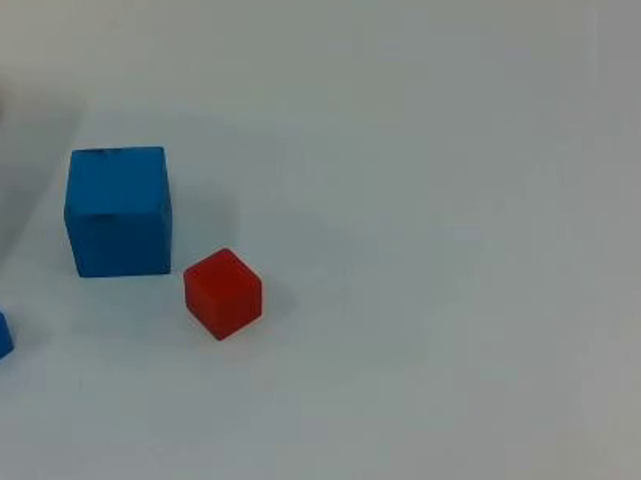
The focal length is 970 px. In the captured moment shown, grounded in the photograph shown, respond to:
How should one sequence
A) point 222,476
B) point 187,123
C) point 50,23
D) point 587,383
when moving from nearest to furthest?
1. point 222,476
2. point 587,383
3. point 187,123
4. point 50,23

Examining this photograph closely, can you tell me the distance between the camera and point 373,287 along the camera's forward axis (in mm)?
513

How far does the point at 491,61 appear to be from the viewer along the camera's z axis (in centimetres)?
64.7

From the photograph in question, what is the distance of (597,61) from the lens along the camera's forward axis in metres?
0.65

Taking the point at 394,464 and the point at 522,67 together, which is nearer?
the point at 394,464

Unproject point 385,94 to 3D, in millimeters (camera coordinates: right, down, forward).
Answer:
(40, -91, 625)

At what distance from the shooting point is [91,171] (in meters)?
0.50

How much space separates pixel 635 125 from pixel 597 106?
26 mm

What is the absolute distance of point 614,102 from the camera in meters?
0.62

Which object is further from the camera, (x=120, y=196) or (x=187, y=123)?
(x=187, y=123)

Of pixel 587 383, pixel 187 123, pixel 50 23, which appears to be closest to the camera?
pixel 587 383

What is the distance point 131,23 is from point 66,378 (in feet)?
0.99

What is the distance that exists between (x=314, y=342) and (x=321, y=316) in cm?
1.7

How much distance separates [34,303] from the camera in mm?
504

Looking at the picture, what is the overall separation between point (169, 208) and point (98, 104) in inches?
5.33

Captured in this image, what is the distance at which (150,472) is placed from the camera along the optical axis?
43.4cm

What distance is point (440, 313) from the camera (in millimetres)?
501

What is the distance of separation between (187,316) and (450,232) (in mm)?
153

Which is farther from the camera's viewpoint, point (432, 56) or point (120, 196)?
point (432, 56)

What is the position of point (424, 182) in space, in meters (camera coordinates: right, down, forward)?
(0.060, -0.033, 0.568)

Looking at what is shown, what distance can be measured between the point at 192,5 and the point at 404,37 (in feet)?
0.50

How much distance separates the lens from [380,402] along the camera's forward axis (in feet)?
1.52

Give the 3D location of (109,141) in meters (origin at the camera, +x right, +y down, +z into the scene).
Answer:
(-0.130, -0.061, 0.594)
